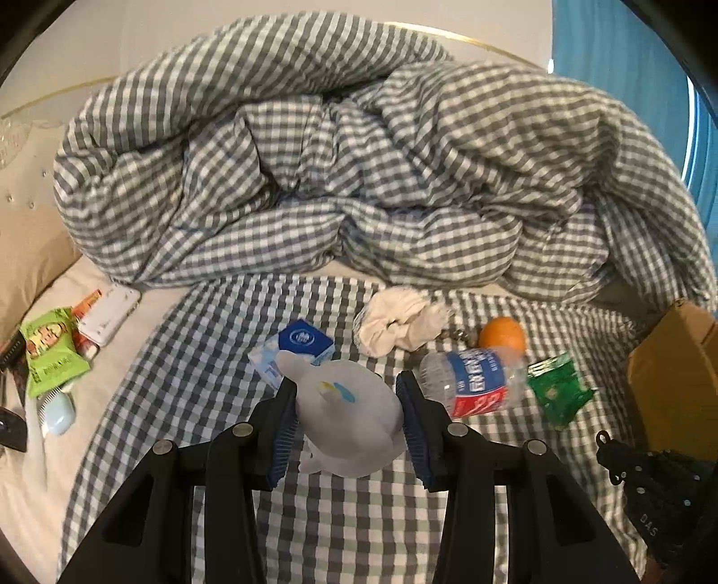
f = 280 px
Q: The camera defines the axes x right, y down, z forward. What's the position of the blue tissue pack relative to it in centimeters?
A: -4.8, 3.0, 27.3
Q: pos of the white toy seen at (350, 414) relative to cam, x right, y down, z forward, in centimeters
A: 0.1, 3.8, 9.4
